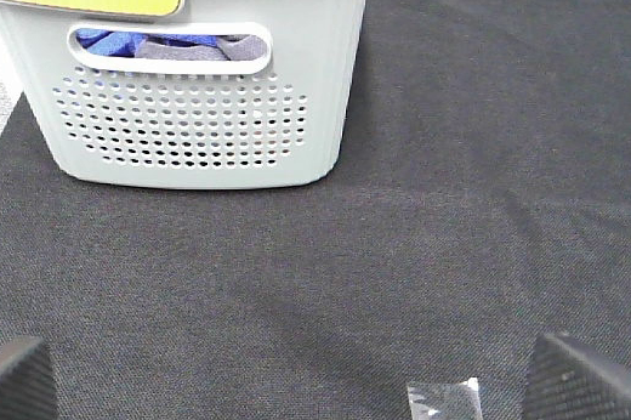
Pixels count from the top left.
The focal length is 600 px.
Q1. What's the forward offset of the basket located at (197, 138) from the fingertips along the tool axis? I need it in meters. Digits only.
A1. 0.313

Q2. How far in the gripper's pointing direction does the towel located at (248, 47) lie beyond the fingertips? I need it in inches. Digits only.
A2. 11.0

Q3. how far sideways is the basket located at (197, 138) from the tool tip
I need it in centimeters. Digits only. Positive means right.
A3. -6.2

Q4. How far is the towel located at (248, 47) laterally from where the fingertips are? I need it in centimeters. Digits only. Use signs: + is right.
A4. -2.2

